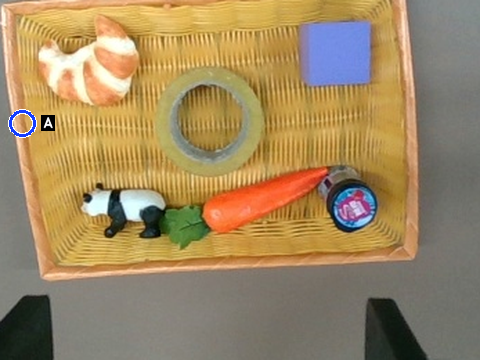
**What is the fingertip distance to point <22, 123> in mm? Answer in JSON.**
{"value_mm": 433}

